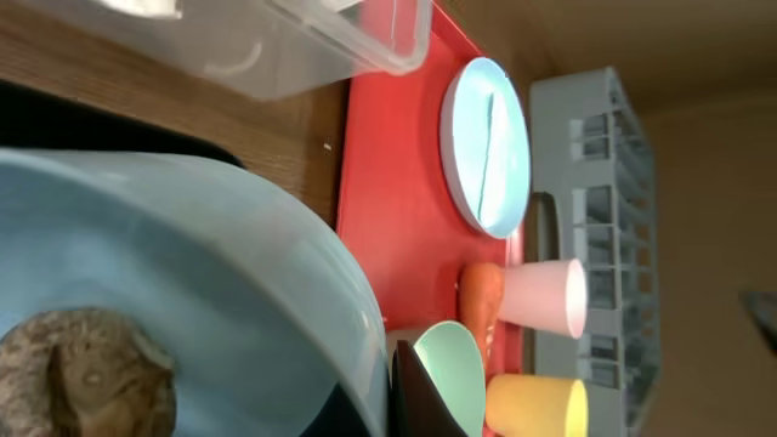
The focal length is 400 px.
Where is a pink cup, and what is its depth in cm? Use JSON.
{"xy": [546, 289], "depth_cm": 36.6}
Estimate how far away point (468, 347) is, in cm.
29.4
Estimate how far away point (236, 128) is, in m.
0.207
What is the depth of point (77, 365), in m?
0.114
